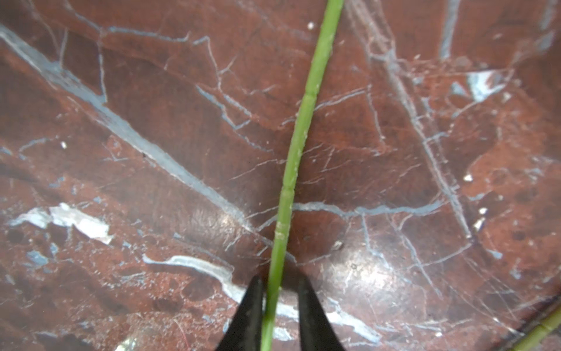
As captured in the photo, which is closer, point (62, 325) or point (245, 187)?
point (245, 187)

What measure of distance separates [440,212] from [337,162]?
49mm

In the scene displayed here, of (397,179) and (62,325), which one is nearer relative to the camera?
(397,179)

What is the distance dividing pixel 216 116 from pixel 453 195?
0.103 metres

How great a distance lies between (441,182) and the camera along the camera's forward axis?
80 mm

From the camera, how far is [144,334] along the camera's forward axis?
11.2 cm

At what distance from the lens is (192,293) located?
0.103 m

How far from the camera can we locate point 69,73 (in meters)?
0.082

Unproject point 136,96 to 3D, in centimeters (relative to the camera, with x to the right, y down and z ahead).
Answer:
(-6.0, -3.1, 8.2)

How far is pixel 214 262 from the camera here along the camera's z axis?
97mm

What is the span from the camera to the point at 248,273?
97 millimetres

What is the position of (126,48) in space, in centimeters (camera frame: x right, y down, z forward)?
(-6.1, -4.7, 7.8)

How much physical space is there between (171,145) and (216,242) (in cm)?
4.6

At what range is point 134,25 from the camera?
0.076 meters

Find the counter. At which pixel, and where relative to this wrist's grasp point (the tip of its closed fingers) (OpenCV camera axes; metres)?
[152, 121], offset (-0.054, -0.072, -0.010)

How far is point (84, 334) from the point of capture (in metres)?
0.116

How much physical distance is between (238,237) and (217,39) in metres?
0.078

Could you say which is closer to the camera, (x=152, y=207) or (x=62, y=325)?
(x=152, y=207)
